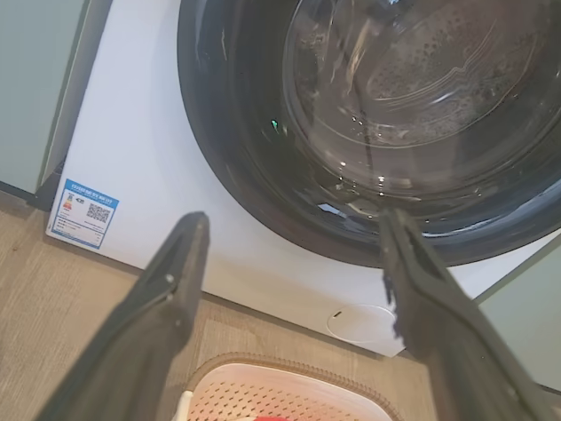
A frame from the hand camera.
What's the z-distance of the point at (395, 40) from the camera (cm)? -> ~42 cm
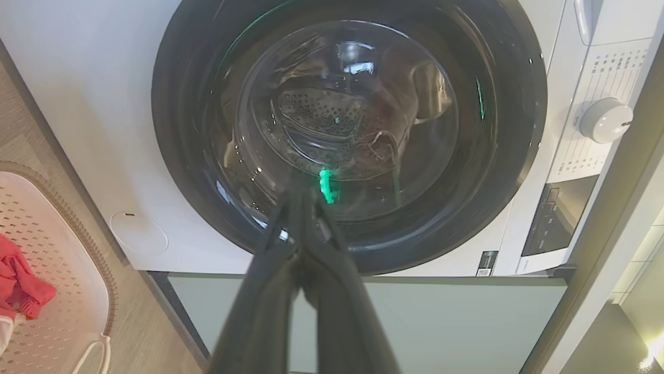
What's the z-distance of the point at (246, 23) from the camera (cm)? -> ~36 cm
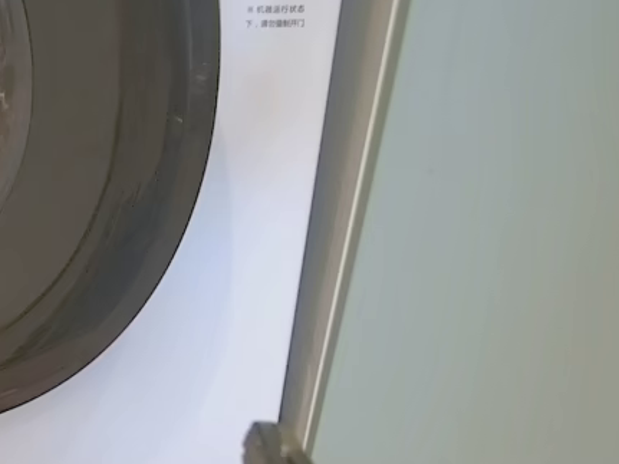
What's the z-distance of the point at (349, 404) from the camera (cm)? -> ~55 cm
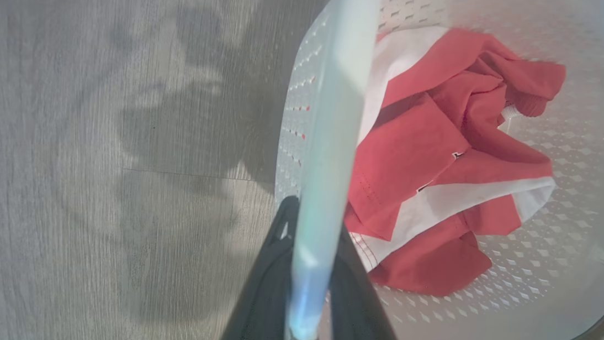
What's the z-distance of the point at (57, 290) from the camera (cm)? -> ~29 cm
